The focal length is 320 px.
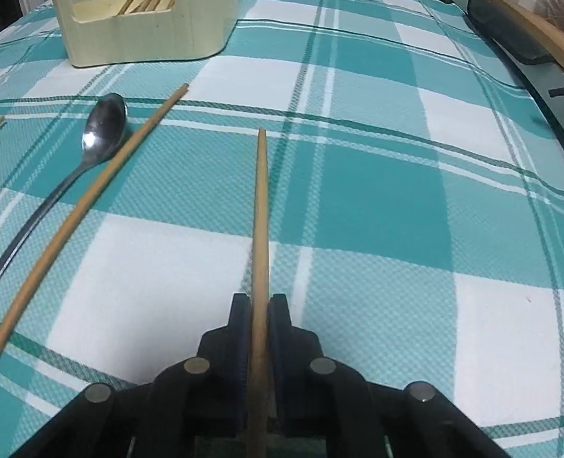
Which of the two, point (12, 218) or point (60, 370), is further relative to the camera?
point (12, 218)

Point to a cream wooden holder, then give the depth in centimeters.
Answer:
(158, 8), 19.7 centimeters

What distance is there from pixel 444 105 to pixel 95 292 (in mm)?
270

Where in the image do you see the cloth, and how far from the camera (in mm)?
[419,169], 179 mm

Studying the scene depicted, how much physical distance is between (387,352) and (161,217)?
0.391ft

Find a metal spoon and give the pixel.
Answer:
(104,128)

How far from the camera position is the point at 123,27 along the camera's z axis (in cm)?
20.1

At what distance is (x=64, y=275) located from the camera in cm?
12.5

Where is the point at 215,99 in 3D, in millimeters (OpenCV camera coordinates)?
(-44, -88, 202)

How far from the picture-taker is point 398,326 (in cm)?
12.6

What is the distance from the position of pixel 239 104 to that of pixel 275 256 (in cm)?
11.4

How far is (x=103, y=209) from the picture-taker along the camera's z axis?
147 millimetres

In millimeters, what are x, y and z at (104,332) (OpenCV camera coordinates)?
(-72, 44, 114)

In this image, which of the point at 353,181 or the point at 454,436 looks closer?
the point at 454,436

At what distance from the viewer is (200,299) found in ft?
0.418

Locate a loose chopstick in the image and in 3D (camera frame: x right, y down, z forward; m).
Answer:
(74, 219), at (-0.104, -0.004, 0.137)

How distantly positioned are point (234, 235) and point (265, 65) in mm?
159

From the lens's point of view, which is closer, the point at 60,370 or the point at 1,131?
the point at 60,370

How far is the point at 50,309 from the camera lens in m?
0.114

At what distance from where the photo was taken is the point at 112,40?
21.0 centimetres

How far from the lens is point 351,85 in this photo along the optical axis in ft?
0.737
